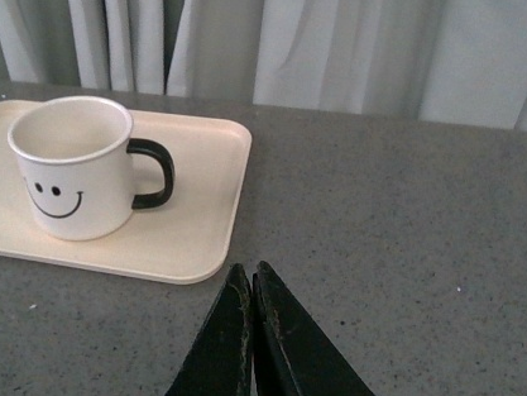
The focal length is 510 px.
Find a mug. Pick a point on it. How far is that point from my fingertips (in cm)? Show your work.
Where the fingertips would meet: pixel (249, 278), depth ≈ 10.0 cm
Mug: pixel (73, 146), depth ≈ 43.0 cm
Ahead = object depth − fingertip depth = 43.0 − 10.0 = 33.0 cm
Right of the fingertips ≈ -12.4 cm
Down from the fingertips ≈ -3.9 cm
Total distance = √(ahead² + right² + down²) = √(33.0² + (-12.4)² + (-3.9)²) = 35.5 cm
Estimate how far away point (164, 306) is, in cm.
36.2
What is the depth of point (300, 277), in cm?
38.4
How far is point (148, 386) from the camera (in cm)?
31.2
